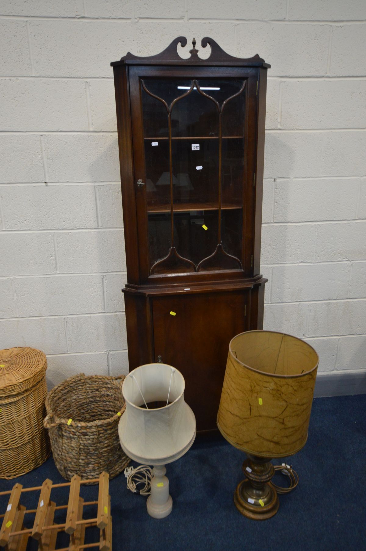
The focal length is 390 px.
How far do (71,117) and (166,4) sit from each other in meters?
0.65

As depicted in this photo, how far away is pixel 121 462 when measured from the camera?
1.81m

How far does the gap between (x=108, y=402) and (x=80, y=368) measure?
10.4 inches

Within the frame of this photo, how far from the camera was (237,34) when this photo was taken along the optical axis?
69.3 inches

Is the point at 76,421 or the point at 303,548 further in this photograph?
the point at 76,421

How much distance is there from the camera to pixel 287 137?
6.27 ft

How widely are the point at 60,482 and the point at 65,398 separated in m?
0.37

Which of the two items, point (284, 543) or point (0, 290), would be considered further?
point (0, 290)

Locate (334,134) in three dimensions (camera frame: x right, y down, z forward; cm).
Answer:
(76, -71, 194)

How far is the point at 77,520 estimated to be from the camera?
4.72 feet

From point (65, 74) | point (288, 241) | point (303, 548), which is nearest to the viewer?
point (303, 548)

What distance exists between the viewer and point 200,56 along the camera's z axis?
70.7 inches

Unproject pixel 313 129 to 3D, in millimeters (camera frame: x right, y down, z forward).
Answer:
(653, -725, 1919)

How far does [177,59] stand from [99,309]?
1232 millimetres

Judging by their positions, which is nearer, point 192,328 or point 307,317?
point 192,328

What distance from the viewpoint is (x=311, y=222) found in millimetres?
2043

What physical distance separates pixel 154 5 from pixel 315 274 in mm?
1528

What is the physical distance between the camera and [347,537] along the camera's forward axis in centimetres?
150

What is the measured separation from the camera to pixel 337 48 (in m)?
1.83

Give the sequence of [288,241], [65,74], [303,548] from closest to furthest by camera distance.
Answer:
[303,548]
[65,74]
[288,241]

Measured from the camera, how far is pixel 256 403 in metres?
1.34

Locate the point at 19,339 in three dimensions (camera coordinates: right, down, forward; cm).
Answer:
(-87, 34, 205)

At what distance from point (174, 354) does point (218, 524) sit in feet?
2.31
